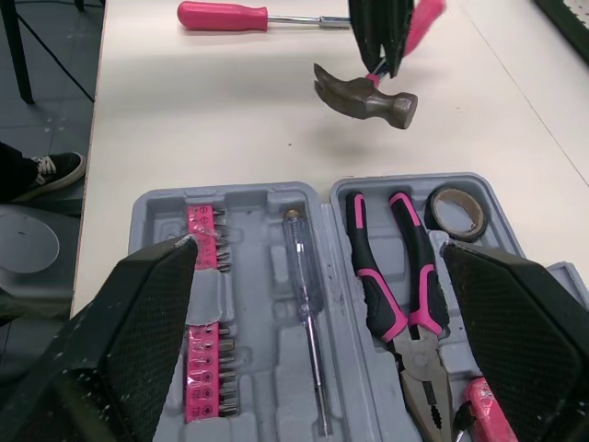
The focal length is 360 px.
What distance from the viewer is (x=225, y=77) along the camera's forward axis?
1.042ft

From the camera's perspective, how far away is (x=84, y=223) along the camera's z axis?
23.5cm

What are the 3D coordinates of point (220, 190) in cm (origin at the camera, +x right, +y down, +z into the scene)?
(-4.8, -2.0, 22.9)

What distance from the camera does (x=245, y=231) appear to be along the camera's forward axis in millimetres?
233

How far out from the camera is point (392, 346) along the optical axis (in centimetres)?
19.5

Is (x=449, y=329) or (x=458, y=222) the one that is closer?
(x=449, y=329)

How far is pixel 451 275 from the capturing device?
100 mm

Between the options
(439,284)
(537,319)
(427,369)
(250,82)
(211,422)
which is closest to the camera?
(537,319)

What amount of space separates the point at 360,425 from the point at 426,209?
0.144 meters

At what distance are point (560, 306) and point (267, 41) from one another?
35.1 cm

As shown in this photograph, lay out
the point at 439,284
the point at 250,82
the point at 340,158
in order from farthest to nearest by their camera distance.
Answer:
the point at 250,82 > the point at 340,158 > the point at 439,284

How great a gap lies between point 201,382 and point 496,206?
21.4 centimetres

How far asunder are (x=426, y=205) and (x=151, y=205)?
0.600 ft

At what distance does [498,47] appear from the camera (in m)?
0.378

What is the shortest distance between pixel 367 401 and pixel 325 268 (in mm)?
72

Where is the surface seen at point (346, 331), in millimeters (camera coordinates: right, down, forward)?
(27, 58, 193)

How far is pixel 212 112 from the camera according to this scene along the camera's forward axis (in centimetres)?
29.4

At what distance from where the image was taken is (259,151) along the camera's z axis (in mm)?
277

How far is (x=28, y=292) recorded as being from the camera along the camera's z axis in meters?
0.278

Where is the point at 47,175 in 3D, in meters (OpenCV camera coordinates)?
(-0.688, -0.129, 0.990)

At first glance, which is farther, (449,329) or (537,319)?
(449,329)

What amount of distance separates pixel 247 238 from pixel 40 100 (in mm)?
1358

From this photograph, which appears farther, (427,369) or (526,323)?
(427,369)
